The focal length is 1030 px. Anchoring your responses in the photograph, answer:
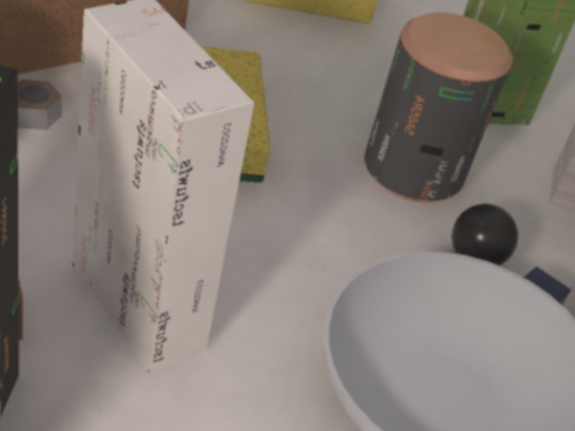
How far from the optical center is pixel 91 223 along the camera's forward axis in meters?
0.57

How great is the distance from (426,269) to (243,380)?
0.431ft

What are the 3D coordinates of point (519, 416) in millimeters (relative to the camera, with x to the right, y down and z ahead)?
(133, 115, 581)

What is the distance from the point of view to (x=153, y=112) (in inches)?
18.44

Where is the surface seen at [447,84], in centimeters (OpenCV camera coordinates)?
(10.0, -8.1, 64.6)

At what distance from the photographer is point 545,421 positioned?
22.52 inches

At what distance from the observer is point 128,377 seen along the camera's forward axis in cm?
55.8

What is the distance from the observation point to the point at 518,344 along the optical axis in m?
0.61

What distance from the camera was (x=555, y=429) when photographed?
0.56 meters

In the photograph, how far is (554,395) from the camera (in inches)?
22.93

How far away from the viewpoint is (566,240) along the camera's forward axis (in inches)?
28.09

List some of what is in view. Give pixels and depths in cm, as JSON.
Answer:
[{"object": "box", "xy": [155, 177], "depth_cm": 48.5}]
